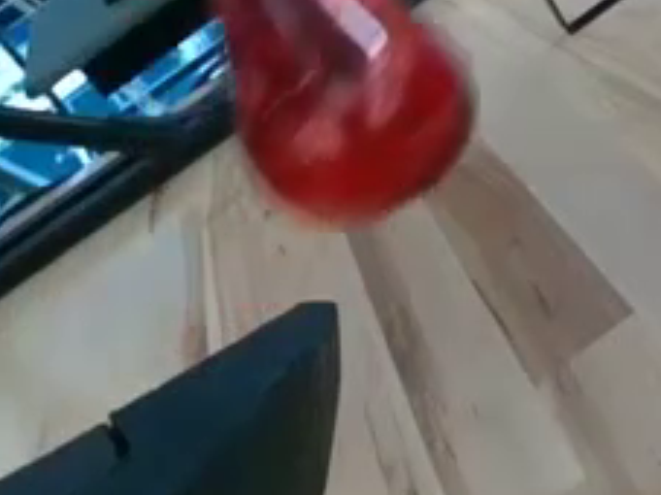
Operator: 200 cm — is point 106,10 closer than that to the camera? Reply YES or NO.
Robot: YES
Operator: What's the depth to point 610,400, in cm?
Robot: About 29.9 cm
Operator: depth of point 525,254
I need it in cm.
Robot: About 39.0 cm
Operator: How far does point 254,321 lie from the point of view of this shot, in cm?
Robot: About 49.4 cm
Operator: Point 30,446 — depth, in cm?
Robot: About 54.3 cm
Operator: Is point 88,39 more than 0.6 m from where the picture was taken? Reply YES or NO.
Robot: YES
